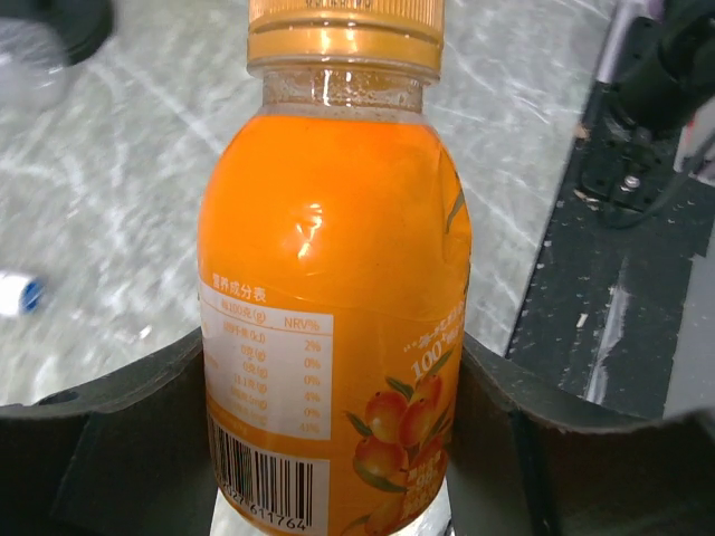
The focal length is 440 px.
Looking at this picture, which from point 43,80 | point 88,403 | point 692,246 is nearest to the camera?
point 88,403

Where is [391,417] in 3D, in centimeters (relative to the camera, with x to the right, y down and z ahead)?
(0.7, 2.9, 8.6)

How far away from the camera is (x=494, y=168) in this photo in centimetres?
37.1

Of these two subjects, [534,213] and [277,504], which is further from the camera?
[534,213]

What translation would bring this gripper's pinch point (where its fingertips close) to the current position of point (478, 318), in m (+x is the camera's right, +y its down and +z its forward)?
(0.099, 0.019, 0.184)

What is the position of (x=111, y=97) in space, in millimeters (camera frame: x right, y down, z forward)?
(-219, -155, 387)

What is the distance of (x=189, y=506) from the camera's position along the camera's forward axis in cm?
10.1

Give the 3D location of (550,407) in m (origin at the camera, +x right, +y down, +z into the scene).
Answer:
(0.033, 0.023, 0.074)

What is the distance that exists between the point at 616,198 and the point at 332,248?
1.170ft

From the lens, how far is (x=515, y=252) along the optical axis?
1.144 ft

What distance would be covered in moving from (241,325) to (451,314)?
43 millimetres

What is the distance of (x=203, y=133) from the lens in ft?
1.24

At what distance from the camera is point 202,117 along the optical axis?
0.38m

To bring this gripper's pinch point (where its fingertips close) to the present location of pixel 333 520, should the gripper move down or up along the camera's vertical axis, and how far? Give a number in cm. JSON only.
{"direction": "down", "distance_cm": 3.4}

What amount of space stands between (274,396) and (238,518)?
26.2 cm

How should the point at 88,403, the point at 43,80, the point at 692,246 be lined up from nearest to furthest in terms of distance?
the point at 88,403, the point at 692,246, the point at 43,80

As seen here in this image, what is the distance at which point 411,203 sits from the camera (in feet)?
0.27

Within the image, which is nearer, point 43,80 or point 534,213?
point 534,213

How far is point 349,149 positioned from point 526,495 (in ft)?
0.21

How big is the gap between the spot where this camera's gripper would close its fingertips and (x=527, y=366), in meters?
0.22

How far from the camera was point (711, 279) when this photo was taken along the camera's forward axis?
0.34 meters

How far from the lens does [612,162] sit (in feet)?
1.19

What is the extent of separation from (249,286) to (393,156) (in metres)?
0.04

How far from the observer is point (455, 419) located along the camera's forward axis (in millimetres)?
108

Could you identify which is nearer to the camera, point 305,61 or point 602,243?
point 305,61

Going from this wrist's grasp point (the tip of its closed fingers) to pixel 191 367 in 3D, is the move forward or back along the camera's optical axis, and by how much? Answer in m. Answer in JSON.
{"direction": "back", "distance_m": 0.049}
